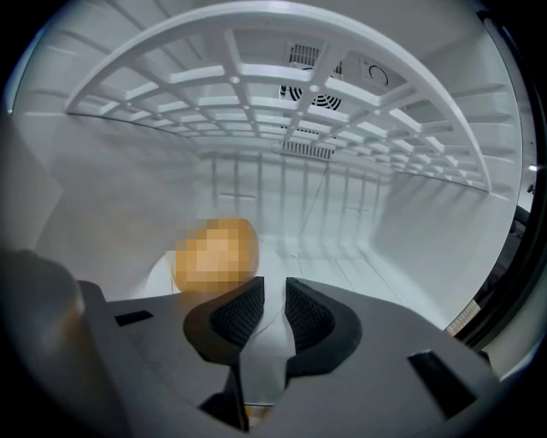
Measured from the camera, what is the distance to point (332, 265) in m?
0.18

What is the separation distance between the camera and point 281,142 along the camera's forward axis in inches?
6.85

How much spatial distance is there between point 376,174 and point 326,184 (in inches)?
4.01

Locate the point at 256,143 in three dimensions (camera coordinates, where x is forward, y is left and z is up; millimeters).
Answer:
(175, 26, 108)

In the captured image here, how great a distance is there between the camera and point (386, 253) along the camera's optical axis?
19.0cm

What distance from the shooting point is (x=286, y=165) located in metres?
0.19

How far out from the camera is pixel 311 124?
0.09 m

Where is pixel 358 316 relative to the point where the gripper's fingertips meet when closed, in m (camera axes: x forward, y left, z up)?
(-0.060, -0.048, 0.004)

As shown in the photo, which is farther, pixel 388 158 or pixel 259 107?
pixel 388 158

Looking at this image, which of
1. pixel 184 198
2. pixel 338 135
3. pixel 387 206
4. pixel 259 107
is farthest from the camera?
pixel 387 206

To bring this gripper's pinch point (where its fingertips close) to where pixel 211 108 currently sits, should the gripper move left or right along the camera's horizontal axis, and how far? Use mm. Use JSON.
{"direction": "left", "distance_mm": 35}

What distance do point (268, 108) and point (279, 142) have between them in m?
0.12

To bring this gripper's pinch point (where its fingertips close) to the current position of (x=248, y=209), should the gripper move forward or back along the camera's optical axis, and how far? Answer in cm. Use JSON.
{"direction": "forward", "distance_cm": 10.4}

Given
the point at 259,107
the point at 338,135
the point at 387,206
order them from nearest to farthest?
1. the point at 259,107
2. the point at 338,135
3. the point at 387,206

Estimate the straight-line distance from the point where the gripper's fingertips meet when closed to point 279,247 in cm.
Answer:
10.7

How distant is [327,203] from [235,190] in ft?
0.51

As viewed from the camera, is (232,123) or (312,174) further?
(312,174)

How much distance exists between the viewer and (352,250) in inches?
8.74

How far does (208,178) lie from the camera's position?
190 mm

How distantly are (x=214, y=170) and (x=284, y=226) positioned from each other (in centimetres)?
14.6

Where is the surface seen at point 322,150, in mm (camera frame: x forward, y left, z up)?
(180, -74, 103)

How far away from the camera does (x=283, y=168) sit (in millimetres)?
190

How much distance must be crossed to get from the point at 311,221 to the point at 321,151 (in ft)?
0.38

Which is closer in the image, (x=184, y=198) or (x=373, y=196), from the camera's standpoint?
(x=184, y=198)

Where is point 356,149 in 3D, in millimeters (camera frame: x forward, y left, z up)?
(128, -97, 80)

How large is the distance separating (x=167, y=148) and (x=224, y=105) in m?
0.12

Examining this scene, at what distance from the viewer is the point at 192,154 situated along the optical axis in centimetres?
17.0
